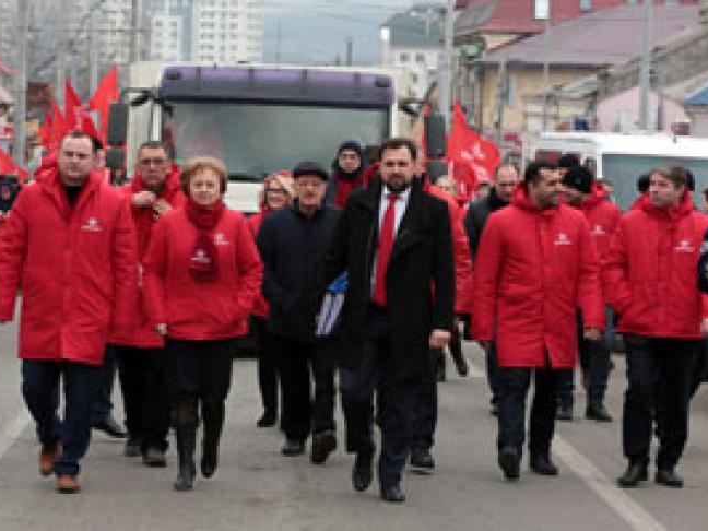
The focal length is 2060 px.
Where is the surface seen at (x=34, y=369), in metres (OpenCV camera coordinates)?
(-1.66, 0.54, 10.71)

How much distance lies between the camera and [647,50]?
148 ft

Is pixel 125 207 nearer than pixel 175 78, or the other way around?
pixel 125 207

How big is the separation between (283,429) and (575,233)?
2464 millimetres

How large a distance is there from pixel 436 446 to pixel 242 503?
2.75 m

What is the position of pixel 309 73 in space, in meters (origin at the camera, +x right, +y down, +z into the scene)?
(-0.42, -1.83, 19.64)

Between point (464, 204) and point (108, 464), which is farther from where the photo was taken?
point (464, 204)

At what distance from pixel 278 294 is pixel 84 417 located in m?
2.27

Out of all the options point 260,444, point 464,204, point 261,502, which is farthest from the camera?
point 464,204

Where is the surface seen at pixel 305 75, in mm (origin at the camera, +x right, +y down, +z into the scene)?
(-463, -1803, 19608)

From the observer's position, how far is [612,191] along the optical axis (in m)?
21.9

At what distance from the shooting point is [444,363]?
1733 cm

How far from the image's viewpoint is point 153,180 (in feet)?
38.7

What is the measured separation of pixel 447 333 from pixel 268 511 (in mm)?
1314

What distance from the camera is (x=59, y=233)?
1060cm

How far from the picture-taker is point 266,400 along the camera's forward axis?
13686 millimetres

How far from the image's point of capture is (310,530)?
32.1 feet

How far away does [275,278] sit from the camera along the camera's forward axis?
12.7 metres

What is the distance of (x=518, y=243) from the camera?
38.1 ft

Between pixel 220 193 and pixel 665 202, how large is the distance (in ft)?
8.45

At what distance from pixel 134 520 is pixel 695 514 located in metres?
2.93

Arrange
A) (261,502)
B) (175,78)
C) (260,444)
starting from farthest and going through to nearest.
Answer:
(175,78) → (260,444) → (261,502)
